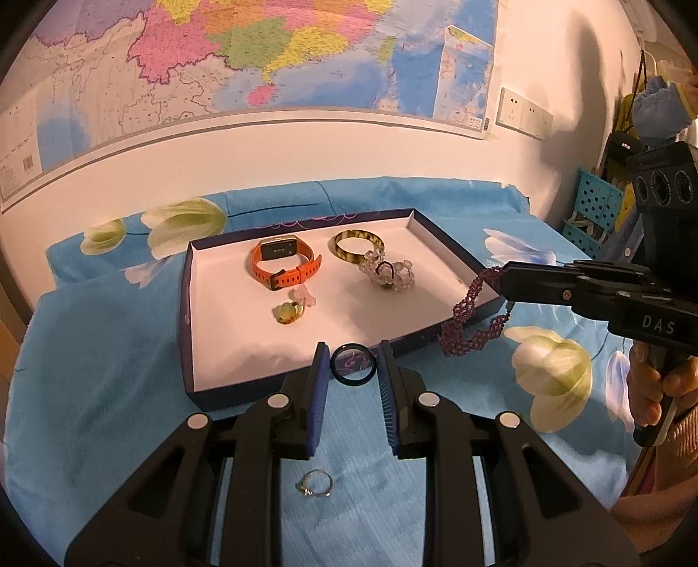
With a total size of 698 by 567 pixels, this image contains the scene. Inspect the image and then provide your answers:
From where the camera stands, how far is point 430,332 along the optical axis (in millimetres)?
204

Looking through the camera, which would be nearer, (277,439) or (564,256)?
(277,439)

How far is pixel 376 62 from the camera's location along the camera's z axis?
0.940ft

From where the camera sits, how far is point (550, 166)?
0.584 metres

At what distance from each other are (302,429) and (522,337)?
0.252 metres

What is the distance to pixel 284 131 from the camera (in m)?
0.312

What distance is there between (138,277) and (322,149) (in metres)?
0.298

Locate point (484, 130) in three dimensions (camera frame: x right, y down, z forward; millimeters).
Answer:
(270, -304, 429)

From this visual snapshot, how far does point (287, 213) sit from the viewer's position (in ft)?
1.176

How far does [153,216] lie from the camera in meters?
0.282

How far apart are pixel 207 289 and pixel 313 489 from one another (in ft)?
0.673

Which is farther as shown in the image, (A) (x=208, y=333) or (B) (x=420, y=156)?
(B) (x=420, y=156)

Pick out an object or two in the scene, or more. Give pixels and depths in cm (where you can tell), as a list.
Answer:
- silver ring (316, 484)
- dark blue tray (186, 305): 19.4 cm
- orange watch (284, 261): 28.8 cm
- greenish bangle (358, 246)
- blue floral bedspread (109, 349)
- blue plastic basket (598, 209)

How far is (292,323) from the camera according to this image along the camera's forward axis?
0.225 m

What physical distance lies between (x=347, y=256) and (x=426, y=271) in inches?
3.65

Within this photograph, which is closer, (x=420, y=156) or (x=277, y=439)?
(x=277, y=439)

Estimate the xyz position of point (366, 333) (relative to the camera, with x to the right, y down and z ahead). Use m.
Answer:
(0.013, 0.045, 0.226)

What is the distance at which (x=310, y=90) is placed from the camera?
0.941 feet
